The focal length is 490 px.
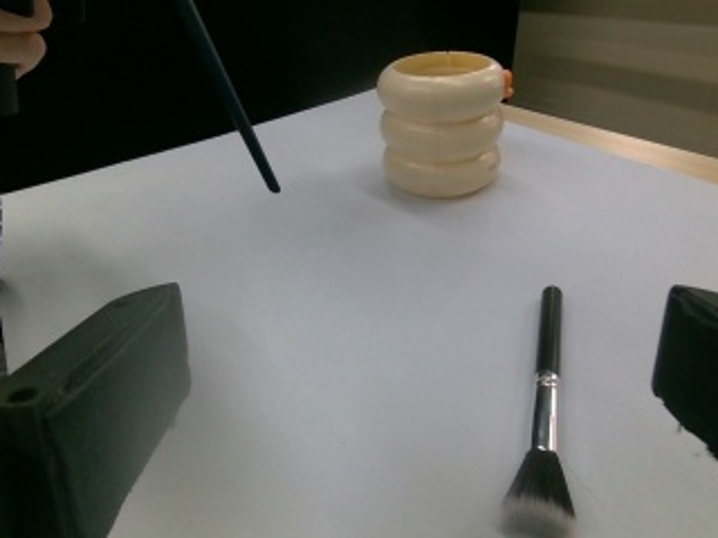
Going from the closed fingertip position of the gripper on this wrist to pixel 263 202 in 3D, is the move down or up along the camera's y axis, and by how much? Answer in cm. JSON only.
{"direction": "up", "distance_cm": 6.5}

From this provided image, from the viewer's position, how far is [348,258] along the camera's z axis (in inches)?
13.68

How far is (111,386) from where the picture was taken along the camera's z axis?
6.6 centimetres

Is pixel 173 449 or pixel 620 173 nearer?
pixel 173 449

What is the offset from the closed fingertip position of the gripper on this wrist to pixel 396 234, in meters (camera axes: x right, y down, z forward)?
(0.015, -0.033, 0.257)

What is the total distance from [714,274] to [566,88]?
1422mm

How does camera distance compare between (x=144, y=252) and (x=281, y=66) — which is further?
(x=281, y=66)

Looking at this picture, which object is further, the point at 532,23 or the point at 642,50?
the point at 532,23

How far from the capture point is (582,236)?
0.343 metres

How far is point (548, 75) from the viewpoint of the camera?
1544 millimetres

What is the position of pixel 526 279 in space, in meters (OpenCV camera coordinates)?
(0.108, 0.006, 0.310)

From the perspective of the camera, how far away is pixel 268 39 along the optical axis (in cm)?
91.3

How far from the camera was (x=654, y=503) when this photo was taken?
0.615 feet

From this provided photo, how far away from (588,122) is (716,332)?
1.662 m

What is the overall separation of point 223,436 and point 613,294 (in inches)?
9.22

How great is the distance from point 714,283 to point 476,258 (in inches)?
5.67

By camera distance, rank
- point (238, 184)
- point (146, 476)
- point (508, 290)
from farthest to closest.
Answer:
1. point (238, 184)
2. point (508, 290)
3. point (146, 476)

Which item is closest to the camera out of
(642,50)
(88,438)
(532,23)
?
(88,438)

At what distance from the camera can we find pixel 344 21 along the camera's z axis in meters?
0.999

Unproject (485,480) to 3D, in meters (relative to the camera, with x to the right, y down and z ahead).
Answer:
(0.054, 0.089, 0.203)

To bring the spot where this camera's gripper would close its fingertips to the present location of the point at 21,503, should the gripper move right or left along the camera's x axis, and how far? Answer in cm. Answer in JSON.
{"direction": "left", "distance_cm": 5.2}

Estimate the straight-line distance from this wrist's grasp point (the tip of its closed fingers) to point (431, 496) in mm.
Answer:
126

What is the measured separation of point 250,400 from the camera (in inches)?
9.93

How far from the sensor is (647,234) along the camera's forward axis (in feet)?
1.105

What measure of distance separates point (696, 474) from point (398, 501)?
123 millimetres

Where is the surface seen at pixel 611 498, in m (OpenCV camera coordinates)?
(0.101, 0.092, 0.191)

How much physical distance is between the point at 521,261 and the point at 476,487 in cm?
16.9
